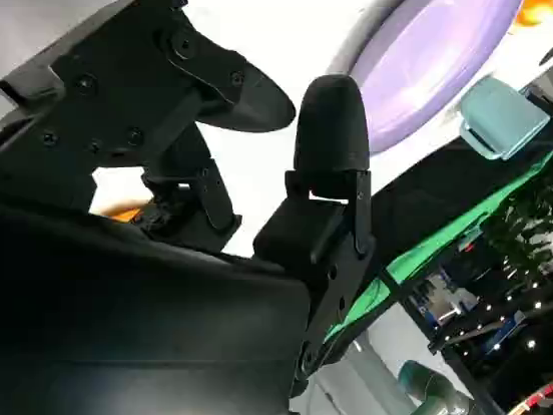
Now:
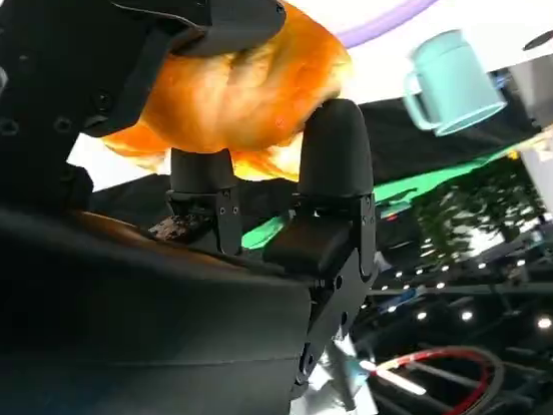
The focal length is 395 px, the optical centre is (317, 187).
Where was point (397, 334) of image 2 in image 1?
[512, 371]
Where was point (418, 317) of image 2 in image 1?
[528, 346]
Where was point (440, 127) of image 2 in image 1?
[505, 154]
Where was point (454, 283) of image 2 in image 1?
[551, 297]
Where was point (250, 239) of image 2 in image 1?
[358, 305]
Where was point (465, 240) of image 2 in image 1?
[545, 248]
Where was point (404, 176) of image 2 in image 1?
[472, 206]
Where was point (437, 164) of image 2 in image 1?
[497, 184]
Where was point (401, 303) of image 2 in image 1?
[503, 337]
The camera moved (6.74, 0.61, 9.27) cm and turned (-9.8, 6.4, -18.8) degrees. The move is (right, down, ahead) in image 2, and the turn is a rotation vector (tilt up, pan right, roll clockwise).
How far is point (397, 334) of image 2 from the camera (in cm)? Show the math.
Same point in image 1: (512, 371)
Lens distortion: small
Corrected for the turn = (512, 371) rotated by (9.8, -6.4, 18.8) degrees = (398, 330)
Shift in y = 330 - 334 = -4 px, too small to triangulate
Estimated depth ≈ 504.3 cm
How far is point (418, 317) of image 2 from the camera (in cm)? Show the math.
Same point in image 1: (528, 346)
Lens distortion: small
Corrected for the turn = (528, 346) rotated by (9.8, -6.4, 18.8) degrees = (420, 314)
Shift in y = 314 - 317 = -3 px, too small to triangulate
Estimated depth ≈ 495.9 cm
